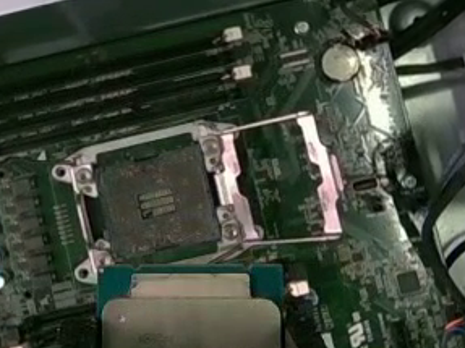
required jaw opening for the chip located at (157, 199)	6 cm.
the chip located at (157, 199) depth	34 cm.
